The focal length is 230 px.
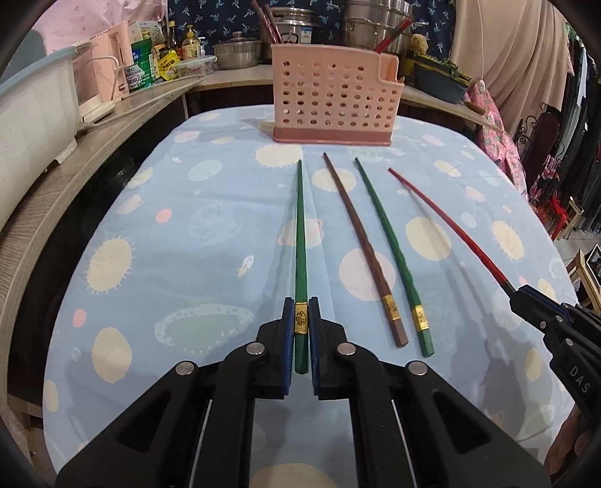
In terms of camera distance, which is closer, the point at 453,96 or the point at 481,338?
the point at 481,338

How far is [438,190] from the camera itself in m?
0.26

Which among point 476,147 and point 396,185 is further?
point 476,147

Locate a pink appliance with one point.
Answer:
(109, 79)

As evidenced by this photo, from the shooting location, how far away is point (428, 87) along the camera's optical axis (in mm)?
605

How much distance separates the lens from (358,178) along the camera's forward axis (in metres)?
0.26

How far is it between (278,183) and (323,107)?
13.4 cm

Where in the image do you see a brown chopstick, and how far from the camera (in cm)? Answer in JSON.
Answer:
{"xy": [366, 247], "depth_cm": 19.0}

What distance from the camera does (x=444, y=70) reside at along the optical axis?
0.50 meters

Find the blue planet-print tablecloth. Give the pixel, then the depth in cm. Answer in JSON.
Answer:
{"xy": [188, 232], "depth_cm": 19.6}

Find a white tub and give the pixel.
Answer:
[33,124]

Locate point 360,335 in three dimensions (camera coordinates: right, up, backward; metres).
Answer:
(0.040, -0.063, -0.145)

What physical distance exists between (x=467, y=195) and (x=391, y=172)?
11.8cm

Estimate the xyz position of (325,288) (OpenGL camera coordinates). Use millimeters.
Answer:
(18, -33, -168)

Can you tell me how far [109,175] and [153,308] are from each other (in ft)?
1.40

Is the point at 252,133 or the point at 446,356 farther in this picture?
the point at 252,133

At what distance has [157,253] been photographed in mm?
180

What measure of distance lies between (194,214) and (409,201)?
230 millimetres

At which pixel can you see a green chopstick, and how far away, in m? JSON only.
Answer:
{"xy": [300, 232], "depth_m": 0.188}

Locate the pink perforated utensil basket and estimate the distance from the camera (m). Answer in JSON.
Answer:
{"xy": [334, 97], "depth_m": 0.261}

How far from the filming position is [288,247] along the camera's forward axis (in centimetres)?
19.0

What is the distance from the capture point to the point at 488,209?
0.24m

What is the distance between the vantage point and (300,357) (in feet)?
0.35
